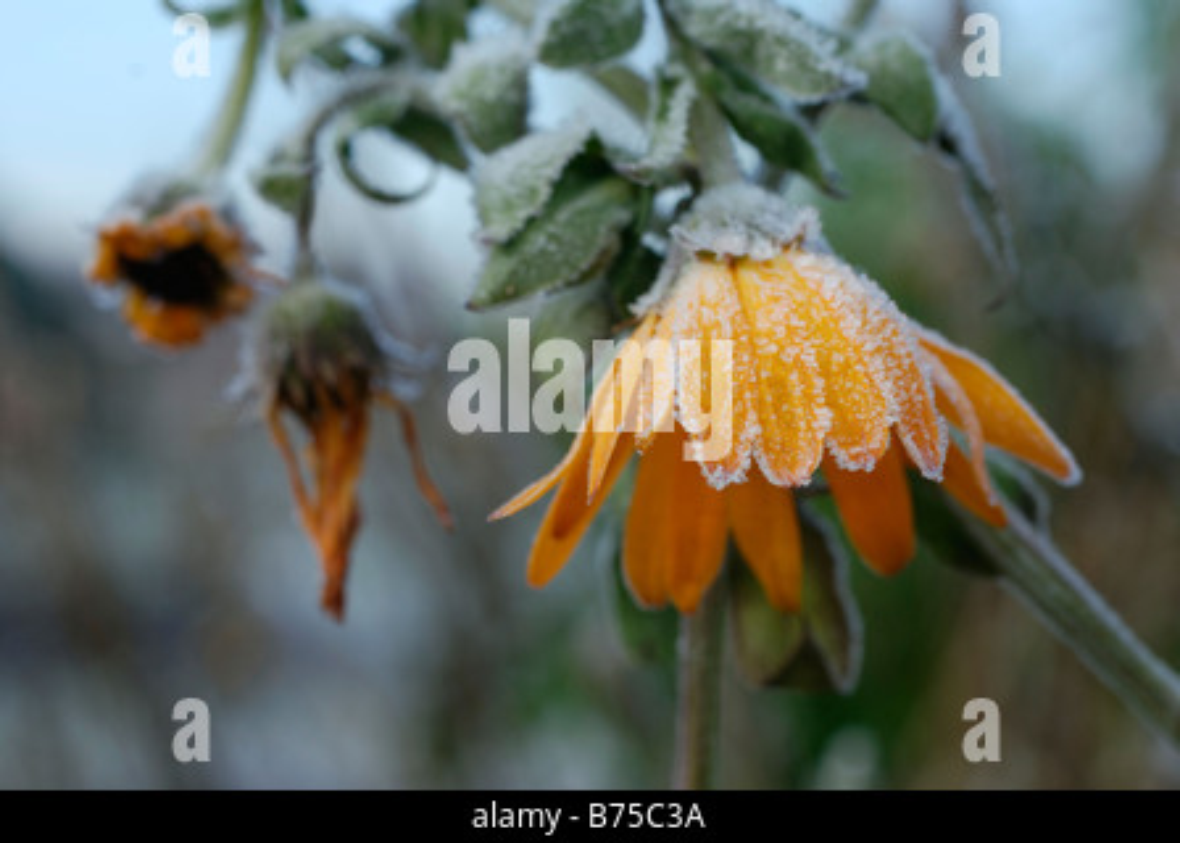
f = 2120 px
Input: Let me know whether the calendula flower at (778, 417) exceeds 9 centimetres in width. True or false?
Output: False.
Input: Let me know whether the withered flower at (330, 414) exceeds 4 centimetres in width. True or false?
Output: False.
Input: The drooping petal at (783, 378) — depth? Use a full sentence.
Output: The image puts the drooping petal at (783, 378) at a depth of 18.0 centimetres.
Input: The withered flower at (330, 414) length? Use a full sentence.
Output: The longest measurement of the withered flower at (330, 414) is around 3.6 centimetres.
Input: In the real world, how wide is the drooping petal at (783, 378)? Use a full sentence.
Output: From the image, the width of the drooping petal at (783, 378) is estimated at 0.6 centimetres.
